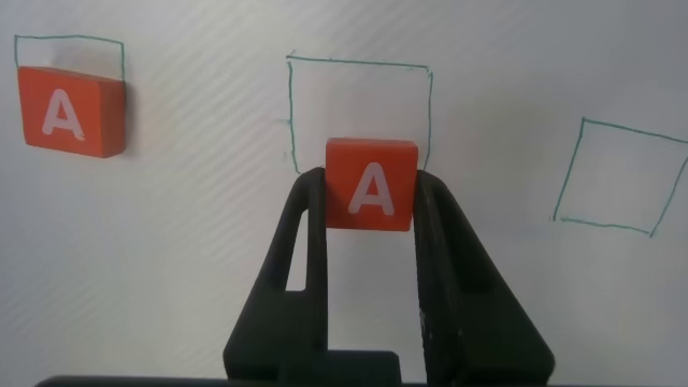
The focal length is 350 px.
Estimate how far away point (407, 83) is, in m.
0.14
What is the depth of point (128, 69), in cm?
14.1
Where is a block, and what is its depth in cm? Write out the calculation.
Location: (369, 165)
Edges: (325, 182), (414, 186)
Apparent size = sqrt((414 - 325)^2 + (186 - 182)^2) = 89 px
Physical size: about 3.0 cm
Depth = focal length * physical size / apparent size = 350 * 3.0 / 89 = 11.8 cm
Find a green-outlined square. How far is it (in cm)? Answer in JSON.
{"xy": [627, 129], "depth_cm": 14.5}
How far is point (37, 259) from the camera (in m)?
0.17
